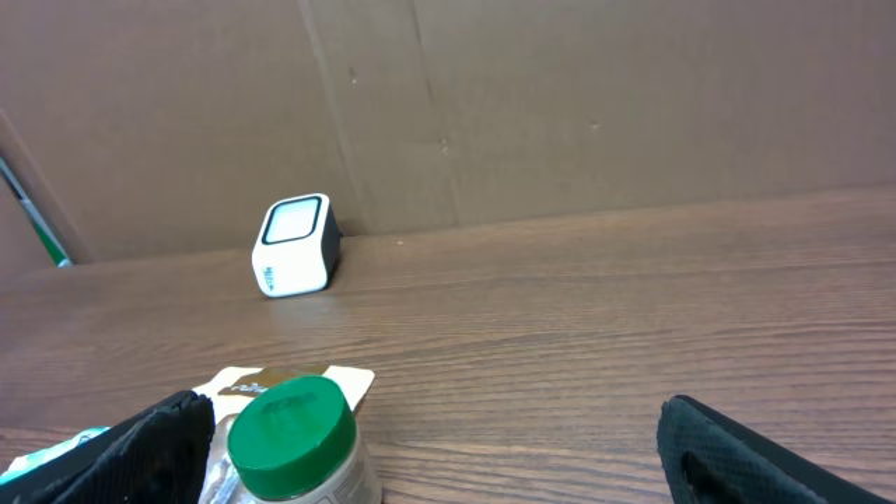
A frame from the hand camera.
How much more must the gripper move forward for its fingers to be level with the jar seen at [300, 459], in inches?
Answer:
Approximately 3.4 inches.
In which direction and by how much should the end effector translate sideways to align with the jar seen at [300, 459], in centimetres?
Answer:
Left by 7.0 centimetres.
